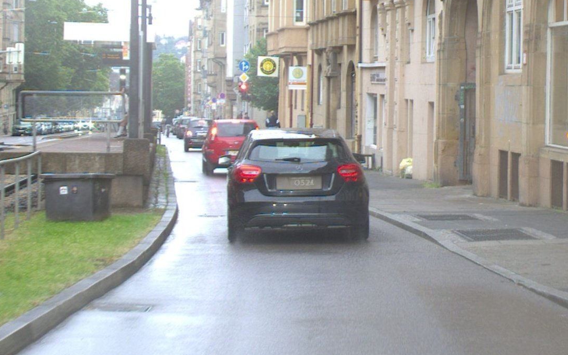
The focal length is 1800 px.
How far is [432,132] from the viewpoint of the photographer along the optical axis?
43.0m

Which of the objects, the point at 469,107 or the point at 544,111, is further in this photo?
the point at 469,107

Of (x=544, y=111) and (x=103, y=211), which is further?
(x=544, y=111)

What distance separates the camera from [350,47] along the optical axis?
201ft

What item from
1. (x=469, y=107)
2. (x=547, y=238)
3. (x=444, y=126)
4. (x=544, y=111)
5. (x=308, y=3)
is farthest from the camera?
(x=308, y=3)

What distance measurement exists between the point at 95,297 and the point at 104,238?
285 inches

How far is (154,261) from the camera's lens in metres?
18.4

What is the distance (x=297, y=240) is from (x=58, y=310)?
8.51m

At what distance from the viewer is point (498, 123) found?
110 feet

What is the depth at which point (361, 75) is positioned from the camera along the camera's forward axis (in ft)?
196

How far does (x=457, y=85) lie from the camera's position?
38.1 metres

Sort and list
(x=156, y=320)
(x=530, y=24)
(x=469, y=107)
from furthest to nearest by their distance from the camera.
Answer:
(x=469, y=107) → (x=530, y=24) → (x=156, y=320)

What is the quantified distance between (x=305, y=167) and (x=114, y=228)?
10.6 feet

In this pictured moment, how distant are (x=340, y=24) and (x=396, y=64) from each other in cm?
1522

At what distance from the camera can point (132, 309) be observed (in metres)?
14.6

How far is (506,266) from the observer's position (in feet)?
61.1

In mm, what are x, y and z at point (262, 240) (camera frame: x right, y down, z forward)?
(-257, 745, 21438)

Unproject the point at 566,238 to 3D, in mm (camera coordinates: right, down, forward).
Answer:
(3409, 733, 21699)

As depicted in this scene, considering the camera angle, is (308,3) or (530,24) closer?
(530,24)

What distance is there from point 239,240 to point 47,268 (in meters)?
4.85

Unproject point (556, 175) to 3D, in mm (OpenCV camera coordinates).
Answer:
(4413, -26, 29006)

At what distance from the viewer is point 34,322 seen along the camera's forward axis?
12802mm

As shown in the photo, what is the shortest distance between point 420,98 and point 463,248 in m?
24.5
